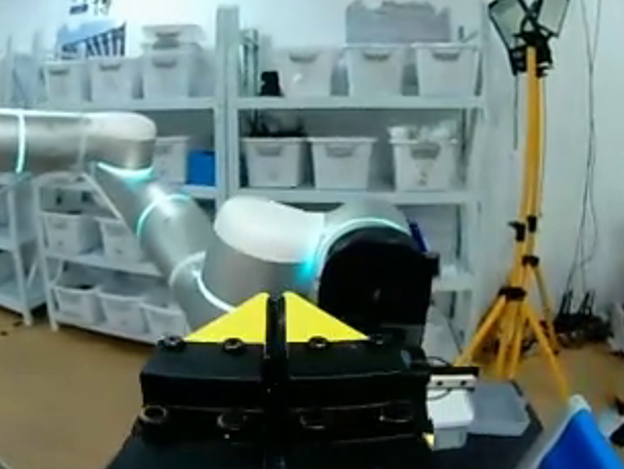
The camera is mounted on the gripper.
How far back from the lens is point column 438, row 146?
69.2 in
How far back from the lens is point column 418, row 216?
94.9 in
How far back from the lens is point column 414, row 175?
72.2 in
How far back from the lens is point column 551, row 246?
92.2 in
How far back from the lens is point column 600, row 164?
86.6 in
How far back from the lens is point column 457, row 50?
66.3 in
